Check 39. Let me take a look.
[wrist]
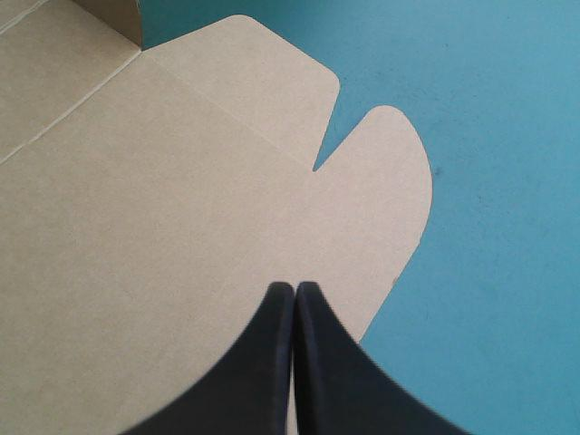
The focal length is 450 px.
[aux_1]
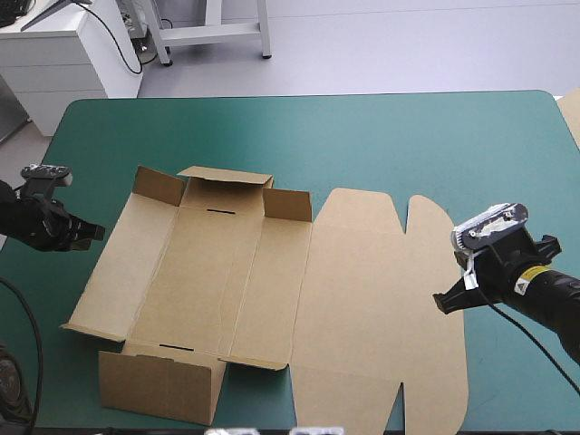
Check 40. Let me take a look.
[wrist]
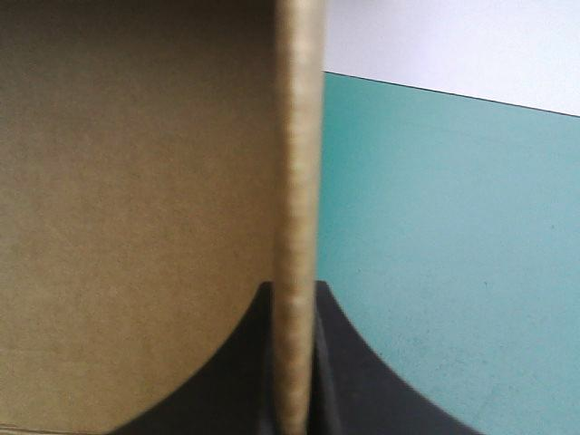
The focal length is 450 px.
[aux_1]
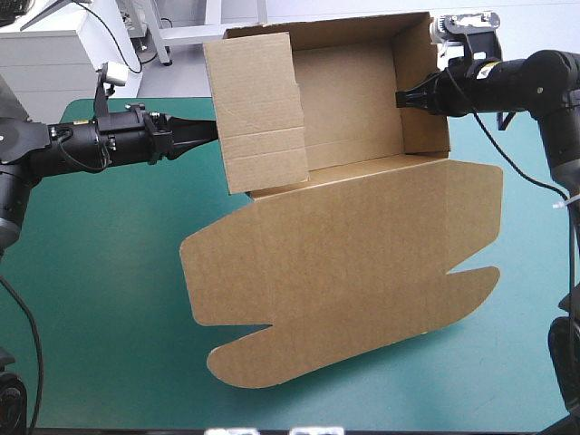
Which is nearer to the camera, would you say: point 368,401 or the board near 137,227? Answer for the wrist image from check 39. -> Point 368,401, it seems.
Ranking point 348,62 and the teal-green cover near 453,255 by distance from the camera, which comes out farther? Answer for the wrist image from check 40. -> Looks like point 348,62.
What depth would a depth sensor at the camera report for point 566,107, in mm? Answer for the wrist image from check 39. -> It's roughly 429mm from the lens.
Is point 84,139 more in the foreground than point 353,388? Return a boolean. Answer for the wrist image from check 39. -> False
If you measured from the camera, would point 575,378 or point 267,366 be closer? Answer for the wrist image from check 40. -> Point 267,366 sits closer.
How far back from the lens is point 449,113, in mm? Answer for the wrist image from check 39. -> I'd say 407mm.
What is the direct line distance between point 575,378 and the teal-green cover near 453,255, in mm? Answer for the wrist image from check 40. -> About 137mm, straight-line.
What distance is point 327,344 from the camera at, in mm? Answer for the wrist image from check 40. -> Maybe 87mm.
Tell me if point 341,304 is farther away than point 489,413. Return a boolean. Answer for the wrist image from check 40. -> True
